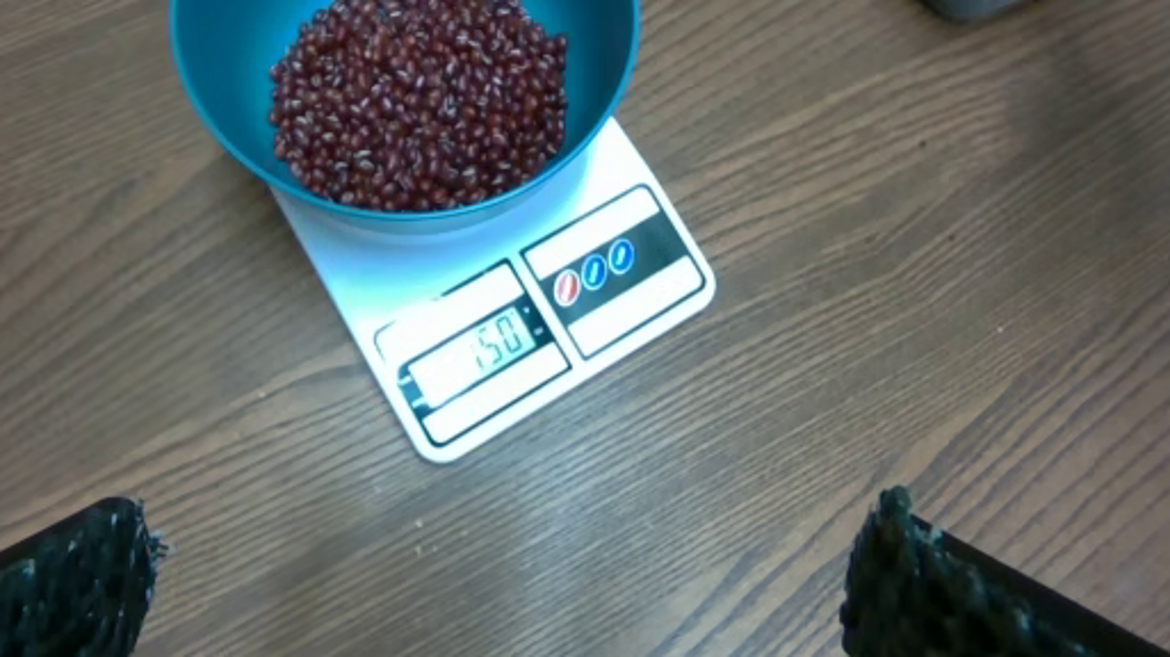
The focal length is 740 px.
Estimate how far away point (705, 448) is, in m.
0.328
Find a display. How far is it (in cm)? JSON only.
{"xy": [477, 354], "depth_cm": 31.7}
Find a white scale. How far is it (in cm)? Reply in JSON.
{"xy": [498, 309], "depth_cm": 32.1}
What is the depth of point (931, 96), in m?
0.387
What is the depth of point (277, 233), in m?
0.344
